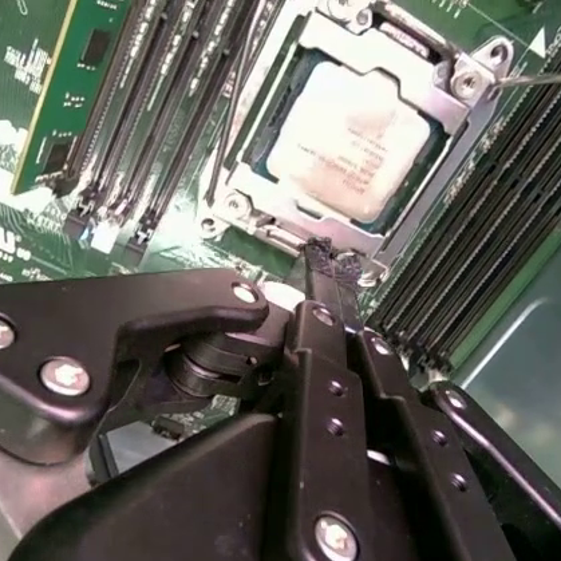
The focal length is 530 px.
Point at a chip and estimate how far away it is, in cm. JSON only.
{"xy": [351, 139], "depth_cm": 17.0}
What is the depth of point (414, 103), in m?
0.166
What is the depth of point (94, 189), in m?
0.178
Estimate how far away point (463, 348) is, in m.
0.215
